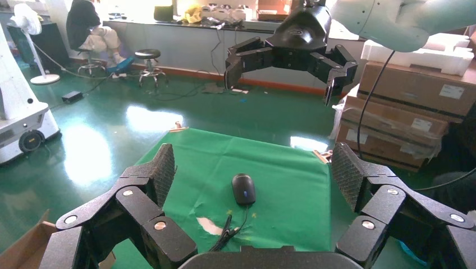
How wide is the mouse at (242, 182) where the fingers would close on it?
Roughly 6 centimetres
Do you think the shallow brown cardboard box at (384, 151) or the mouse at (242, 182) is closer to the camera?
The mouse
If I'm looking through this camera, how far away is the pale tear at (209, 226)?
Roughly 59 centimetres
